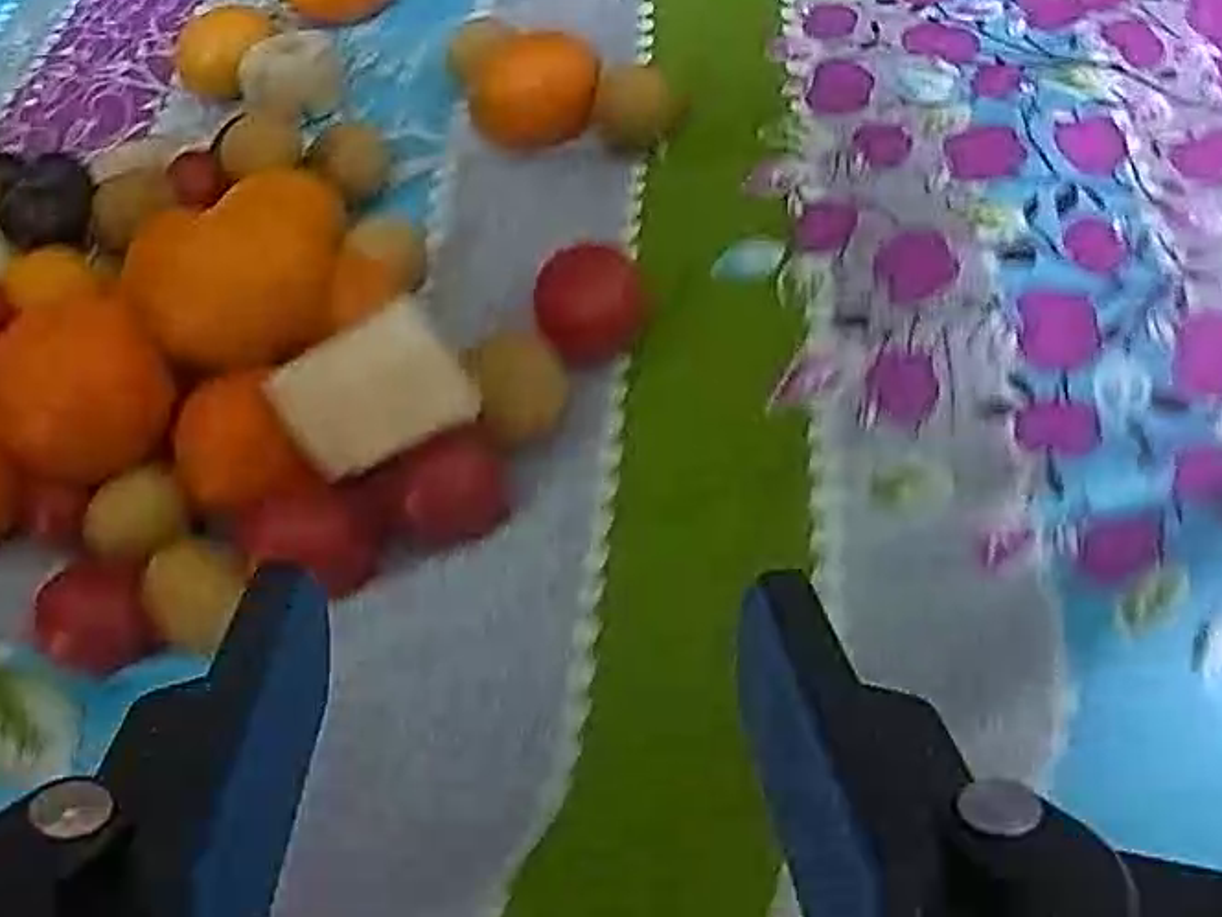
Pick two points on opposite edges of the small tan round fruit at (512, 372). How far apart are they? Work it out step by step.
Real size ≈ 2.5 cm
Endpoints: (494, 335), (544, 436)
Apparent size = sqrt((544 - 494)^2 + (436 - 335)^2) = 113 px
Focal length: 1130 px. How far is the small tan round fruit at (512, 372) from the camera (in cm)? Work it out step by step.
Distance = focal length * real size / apparent size = 1130 * 2.5 / 113 = 25.0 cm
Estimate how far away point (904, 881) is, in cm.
7.0
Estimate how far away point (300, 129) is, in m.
0.357
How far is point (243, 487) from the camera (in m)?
0.237
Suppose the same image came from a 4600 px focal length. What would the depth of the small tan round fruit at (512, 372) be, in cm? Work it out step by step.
Distance = focal length * real size / apparent size = 4600 * 2.5 / 113 = 101.8 cm
